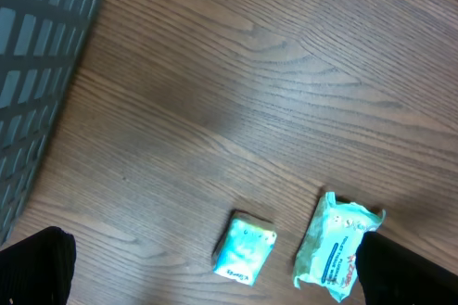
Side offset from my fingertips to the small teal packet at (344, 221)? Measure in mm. 147 mm right
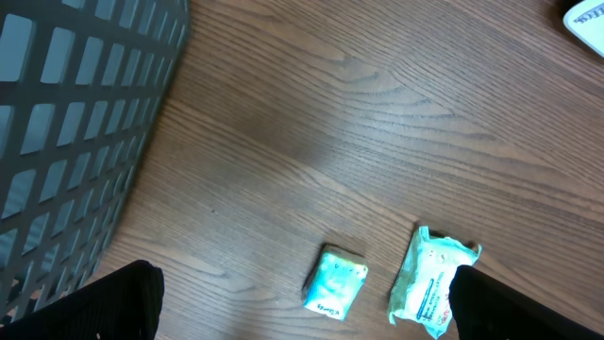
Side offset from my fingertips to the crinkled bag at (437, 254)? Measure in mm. 148 mm right
